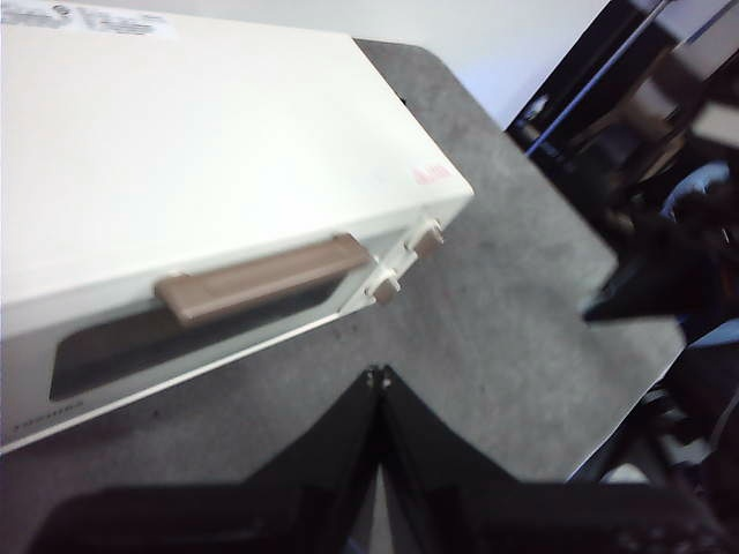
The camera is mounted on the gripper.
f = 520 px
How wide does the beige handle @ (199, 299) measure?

~0.025 m

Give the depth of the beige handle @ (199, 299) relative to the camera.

~0.260 m

